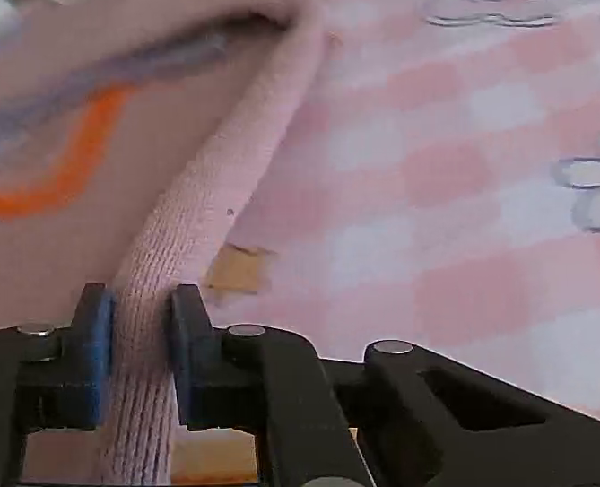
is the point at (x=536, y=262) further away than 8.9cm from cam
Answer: yes
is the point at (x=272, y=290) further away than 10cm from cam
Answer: yes
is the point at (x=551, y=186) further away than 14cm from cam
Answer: yes
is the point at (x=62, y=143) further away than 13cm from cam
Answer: yes
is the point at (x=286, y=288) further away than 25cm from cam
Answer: no
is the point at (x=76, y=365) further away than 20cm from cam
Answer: no
